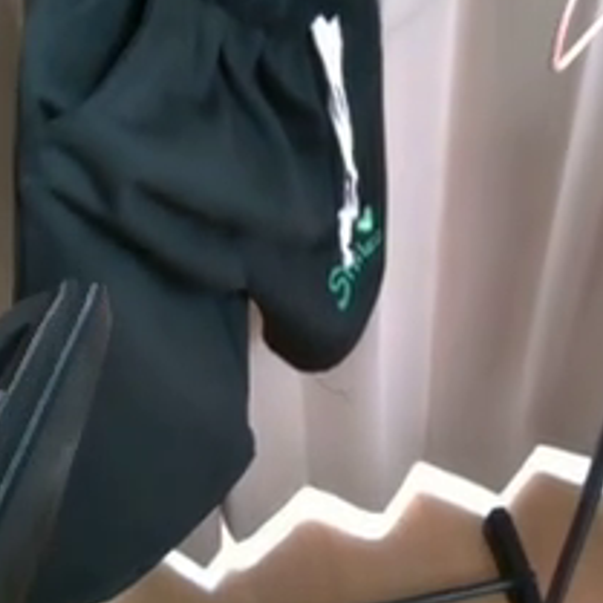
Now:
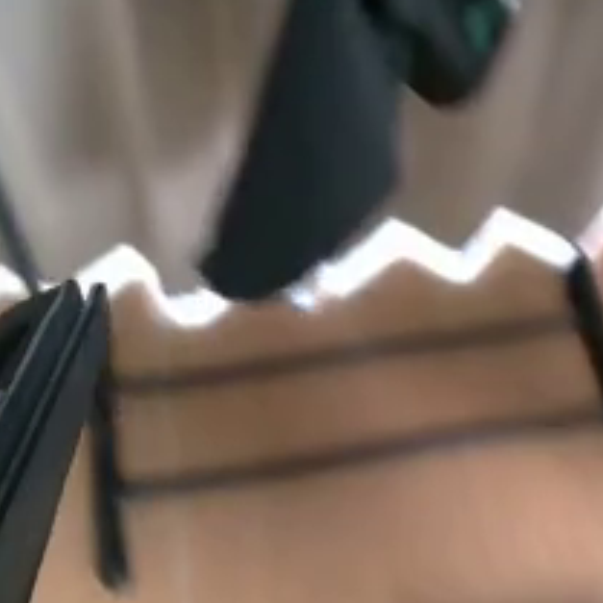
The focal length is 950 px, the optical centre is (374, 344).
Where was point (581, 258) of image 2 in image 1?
[499, 509]
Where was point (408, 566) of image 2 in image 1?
out of view
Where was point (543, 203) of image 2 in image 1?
[456, 456]
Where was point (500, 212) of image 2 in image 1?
[418, 465]
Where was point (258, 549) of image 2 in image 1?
out of view
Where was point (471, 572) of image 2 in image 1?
out of view
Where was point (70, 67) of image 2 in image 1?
out of view
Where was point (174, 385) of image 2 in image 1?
out of view
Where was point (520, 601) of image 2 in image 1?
out of view
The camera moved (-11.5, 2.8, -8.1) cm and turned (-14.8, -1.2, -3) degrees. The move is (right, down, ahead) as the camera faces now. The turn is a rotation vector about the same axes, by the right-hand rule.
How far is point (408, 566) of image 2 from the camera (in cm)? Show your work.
In image 1: out of view, so can't triangulate
Estimated depth: about 130.2 cm
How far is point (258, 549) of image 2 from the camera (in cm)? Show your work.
In image 1: out of view, so can't triangulate
Estimated depth: about 129.9 cm
